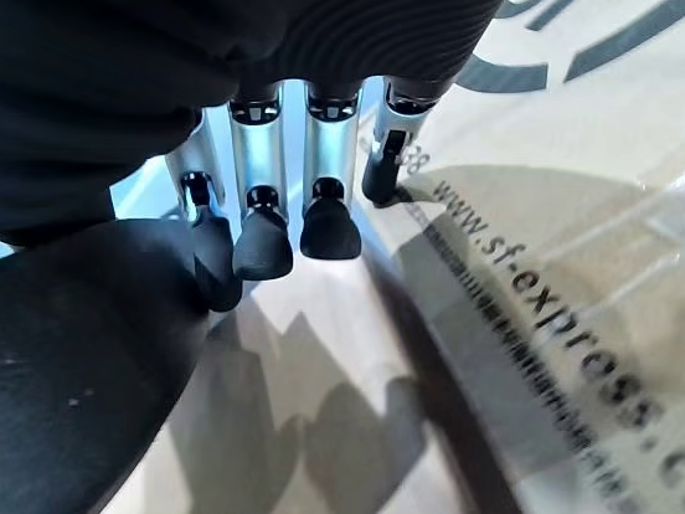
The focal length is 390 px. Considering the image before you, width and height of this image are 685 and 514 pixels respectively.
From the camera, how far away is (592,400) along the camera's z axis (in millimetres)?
114

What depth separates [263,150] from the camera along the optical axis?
0.375ft

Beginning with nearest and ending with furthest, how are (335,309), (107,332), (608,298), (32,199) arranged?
(32,199) → (107,332) → (608,298) → (335,309)

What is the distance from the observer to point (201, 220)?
0.127m

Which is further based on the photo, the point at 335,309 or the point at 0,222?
the point at 335,309

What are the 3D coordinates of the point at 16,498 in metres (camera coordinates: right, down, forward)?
(-0.056, 0.042, 0.061)

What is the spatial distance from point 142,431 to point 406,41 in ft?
0.319

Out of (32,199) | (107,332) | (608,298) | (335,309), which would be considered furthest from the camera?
(335,309)

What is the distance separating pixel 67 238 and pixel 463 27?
0.313ft

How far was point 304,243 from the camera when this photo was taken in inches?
4.61

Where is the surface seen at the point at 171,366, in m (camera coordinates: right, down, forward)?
(-0.044, 0.028, 0.096)

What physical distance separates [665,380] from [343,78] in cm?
11.0

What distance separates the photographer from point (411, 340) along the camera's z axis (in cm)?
15.0

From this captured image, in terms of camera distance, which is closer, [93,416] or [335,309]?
[93,416]

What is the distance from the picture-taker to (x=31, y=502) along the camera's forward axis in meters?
0.062

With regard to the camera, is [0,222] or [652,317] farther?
[652,317]

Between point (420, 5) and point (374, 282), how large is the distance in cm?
11.3

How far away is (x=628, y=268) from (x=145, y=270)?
140 mm

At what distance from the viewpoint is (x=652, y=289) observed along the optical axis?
0.119m

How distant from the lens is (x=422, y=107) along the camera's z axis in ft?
0.391

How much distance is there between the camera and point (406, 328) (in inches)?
6.02

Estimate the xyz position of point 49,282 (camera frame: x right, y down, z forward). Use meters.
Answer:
(-0.065, 0.006, 0.081)
